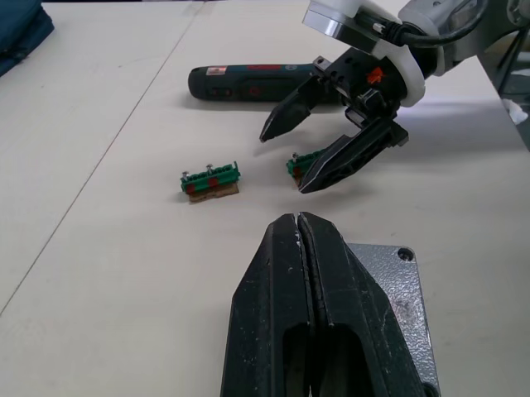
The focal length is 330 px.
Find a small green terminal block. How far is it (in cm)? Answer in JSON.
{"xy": [218, 182], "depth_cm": 25.7}
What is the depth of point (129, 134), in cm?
32.7
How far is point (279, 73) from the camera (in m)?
0.32
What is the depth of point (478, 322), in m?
0.18
